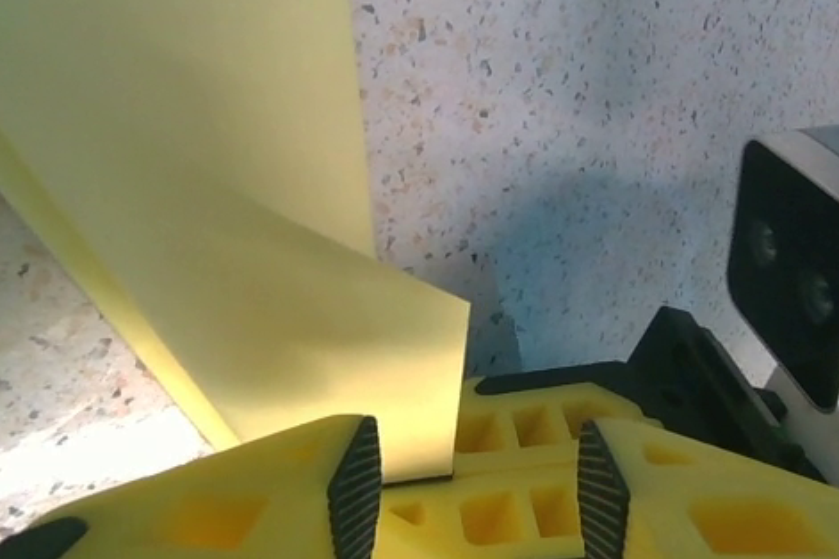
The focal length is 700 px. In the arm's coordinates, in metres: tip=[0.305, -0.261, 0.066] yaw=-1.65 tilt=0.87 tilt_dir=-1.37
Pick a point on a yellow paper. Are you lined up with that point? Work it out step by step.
Yellow paper: at (127, 25)
Where the gripper would land if lowered vertically: (269, 334)
Error right in the picture ~ -0.017 m
Error up in the picture ~ 0.055 m
Picture right, in the arm's axes = (cos(yaw), sin(yaw)) = (cos(-1.65), sin(-1.65)) = (-0.079, -0.997)
Picture up, in the arm's axes = (-sin(yaw), cos(yaw)) = (0.997, -0.079)
Move = error right * picture right + error up * picture up = -0.017 * (-0.079, -0.997) + 0.055 * (0.997, -0.079) = (0.056, 0.013) m
New position = tip + move = (0.305, -0.261) + (0.056, 0.013) = (0.361, -0.248) m
Length of the move = sqrt(0.056**2 + 0.013**2) = 0.057 m
Lined up (within 0.02 m)? 0.057 >= 0.02, so no
